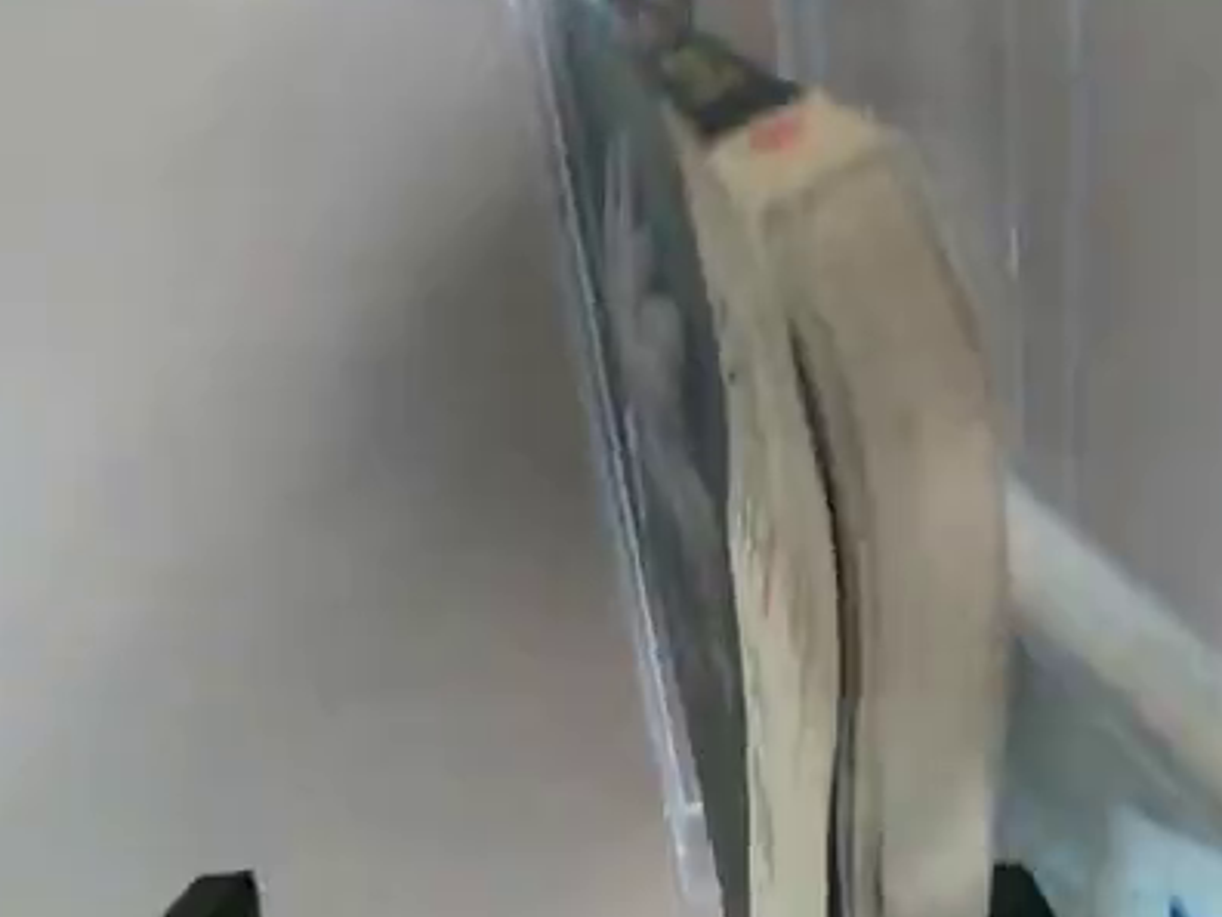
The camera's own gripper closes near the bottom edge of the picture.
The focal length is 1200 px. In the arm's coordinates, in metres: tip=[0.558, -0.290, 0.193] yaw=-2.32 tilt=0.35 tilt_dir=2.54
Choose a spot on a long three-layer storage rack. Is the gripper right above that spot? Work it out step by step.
Long three-layer storage rack: at (1155, 634)
Spot straight below the gripper: (623, 395)
Offset right in the image ≈ 0.077 m
Offset up in the image ≈ 0.017 m (as if seen from straight overhead; perspective puts the point's pixel below the landing spot)
Image right, in the arm's axes = (cos(yaw), sin(yaw)) = (cos(-2.32), sin(-2.32)) = (-0.681, -0.732)
Image up, in the arm's axes = (-sin(yaw), cos(yaw)) = (0.732, -0.681)
Move = offset right × image right + offset up × image up = 0.077 × (-0.681, -0.732) + 0.017 × (0.732, -0.681) = (-0.040, -0.068) m
Target = tip + move = (0.558, -0.290) + (-0.040, -0.068) = (0.518, -0.358) m
Length of the move = √((-0.040)² + (-0.068)²) = 0.079 m
Lined up (within 0.02 m)? 0.079 ≥ 0.02, so no
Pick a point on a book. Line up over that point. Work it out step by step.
Book: at (862, 510)
Spot straight below the gripper: (623, 395)
Offset right in the image ≈ 0.022 m
Offset up in the image ≈ 0.069 m (as if seen from straight overhead; perspective puts the point's pixel below the landing spot)
Image right, in the arm's axes = (cos(yaw), sin(yaw)) = (cos(-2.32), sin(-2.32)) = (-0.681, -0.732)
Image up, in the arm's axes = (-sin(yaw), cos(yaw)) = (0.732, -0.681)
Move = offset right × image right + offset up × image up = 0.022 × (-0.681, -0.732) + 0.069 × (0.732, -0.681) = (0.036, -0.063) m
Target = tip + move = (0.558, -0.290) + (0.036, -0.063) = (0.594, -0.353) m
Length of the move = √(0.036² + (-0.063)²) = 0.073 m
Already lined up (within 0.02 m)? 0.073 ≥ 0.02, so no
